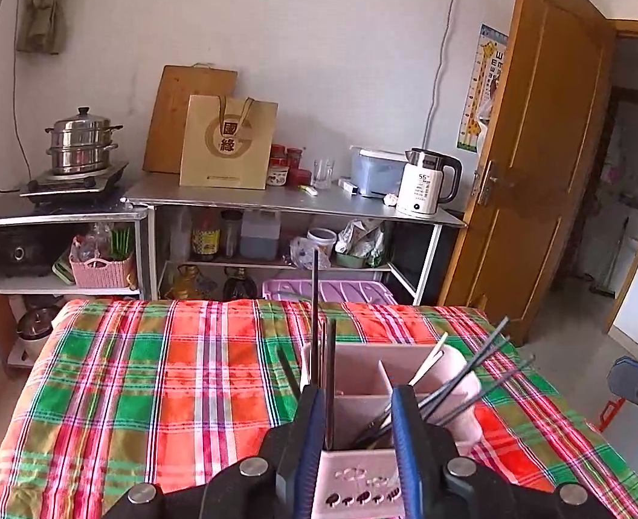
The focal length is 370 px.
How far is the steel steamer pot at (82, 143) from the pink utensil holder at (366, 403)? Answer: About 1.26 m
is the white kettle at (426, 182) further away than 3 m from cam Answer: No
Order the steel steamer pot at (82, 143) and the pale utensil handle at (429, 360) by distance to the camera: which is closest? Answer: The pale utensil handle
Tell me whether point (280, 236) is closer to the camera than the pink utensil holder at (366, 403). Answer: No
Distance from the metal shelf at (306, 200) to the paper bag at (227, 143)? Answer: About 0.35 m
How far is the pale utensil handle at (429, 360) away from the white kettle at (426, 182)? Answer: About 1.03 m
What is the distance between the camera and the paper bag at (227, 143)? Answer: About 1.23 m
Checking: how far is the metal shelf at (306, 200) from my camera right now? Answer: About 1.29 m
